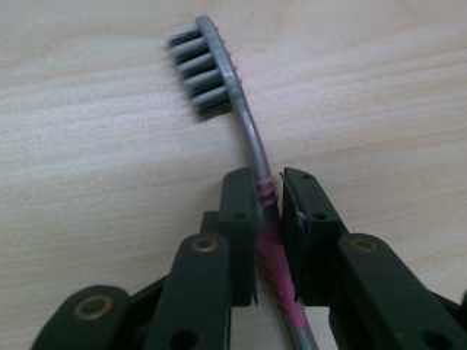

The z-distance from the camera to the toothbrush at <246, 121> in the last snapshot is 4.2 inches.
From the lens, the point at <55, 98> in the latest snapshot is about 4.0 inches away.
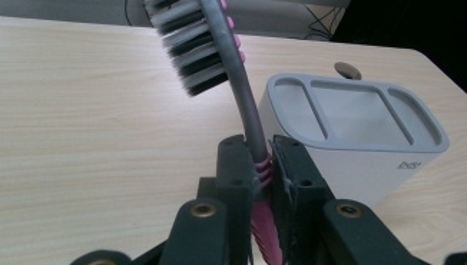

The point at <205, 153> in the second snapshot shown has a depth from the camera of 12.6 inches.
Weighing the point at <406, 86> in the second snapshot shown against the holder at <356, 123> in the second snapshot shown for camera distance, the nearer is the holder at <356, 123> in the second snapshot shown.
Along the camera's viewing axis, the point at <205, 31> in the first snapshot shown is 4.2 inches out.
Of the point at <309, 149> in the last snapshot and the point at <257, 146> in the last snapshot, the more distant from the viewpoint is the point at <309, 149> in the last snapshot.
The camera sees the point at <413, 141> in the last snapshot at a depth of 9.4 inches.
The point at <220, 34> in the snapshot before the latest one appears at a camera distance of 4.4 inches.
